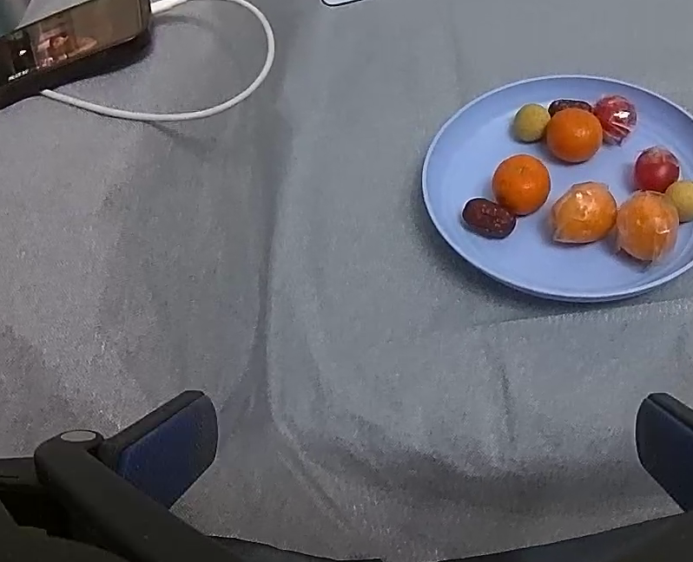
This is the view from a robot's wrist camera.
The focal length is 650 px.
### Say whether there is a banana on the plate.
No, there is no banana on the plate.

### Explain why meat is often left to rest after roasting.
Resting lets the juices settle back into the meat so it stays moist when cut.

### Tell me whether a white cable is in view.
Yes, a white cable.

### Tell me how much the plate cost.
Can't tell from the photo.

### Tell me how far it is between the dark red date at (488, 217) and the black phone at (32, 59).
11.6 inches

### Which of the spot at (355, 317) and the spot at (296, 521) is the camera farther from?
The spot at (355, 317)

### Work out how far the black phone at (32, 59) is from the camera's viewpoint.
13.2 inches

